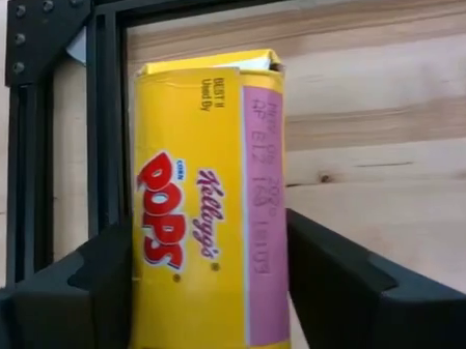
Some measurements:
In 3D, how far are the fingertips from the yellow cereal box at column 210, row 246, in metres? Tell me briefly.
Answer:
The yellow cereal box at column 210, row 246 sits 0.042 m from the gripper's fingertips.
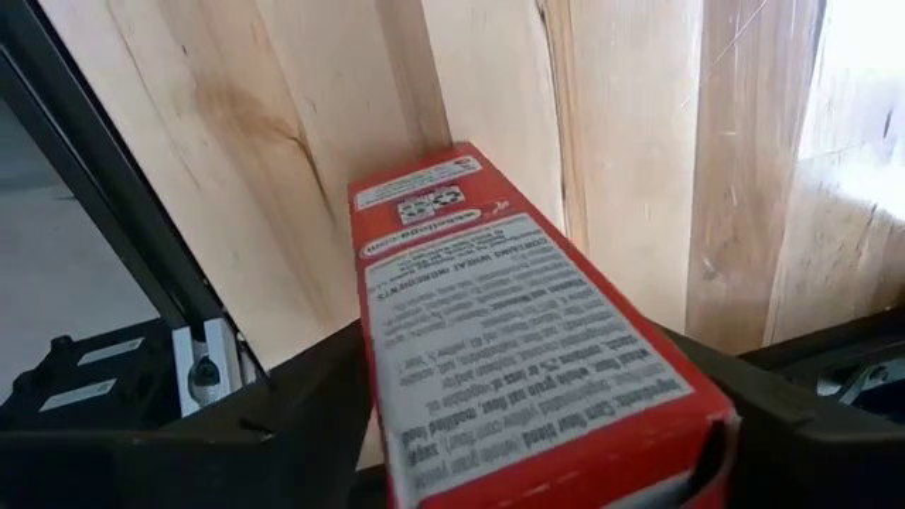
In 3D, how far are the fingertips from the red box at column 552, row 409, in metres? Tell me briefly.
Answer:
The red box at column 552, row 409 sits 0.047 m from the gripper's fingertips.
